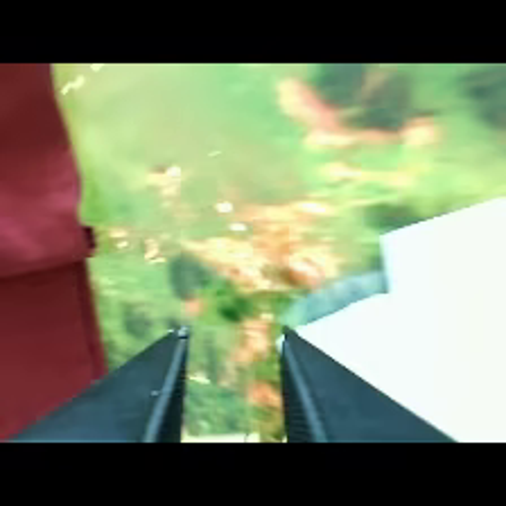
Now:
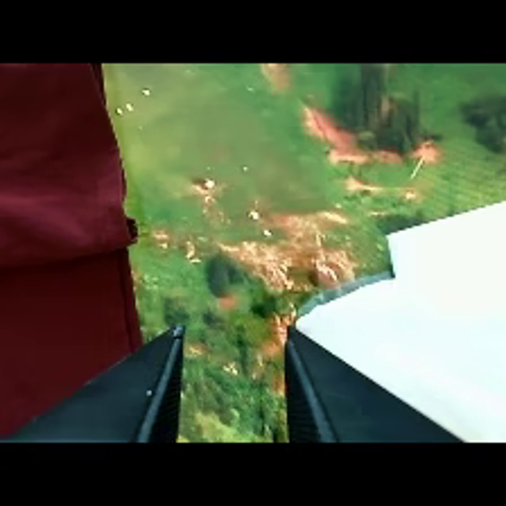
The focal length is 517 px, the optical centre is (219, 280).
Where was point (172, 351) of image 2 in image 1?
on the gripper
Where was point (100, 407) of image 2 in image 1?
on the gripper
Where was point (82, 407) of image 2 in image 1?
on the gripper
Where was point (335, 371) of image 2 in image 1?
on the gripper
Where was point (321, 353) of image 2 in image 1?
on the gripper
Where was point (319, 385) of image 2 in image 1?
on the gripper
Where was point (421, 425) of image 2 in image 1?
on the gripper
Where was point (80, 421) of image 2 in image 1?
on the gripper
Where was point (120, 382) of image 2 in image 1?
on the gripper
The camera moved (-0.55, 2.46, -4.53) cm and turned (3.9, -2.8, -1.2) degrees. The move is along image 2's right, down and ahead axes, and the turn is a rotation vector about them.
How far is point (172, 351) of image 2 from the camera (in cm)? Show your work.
Match in image 1: it moves with the camera, so can't triangulate
Depth: about 14.4 cm
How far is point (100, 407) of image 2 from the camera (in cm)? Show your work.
Match in image 1: it moves with the camera, so can't triangulate
Depth: about 10.9 cm
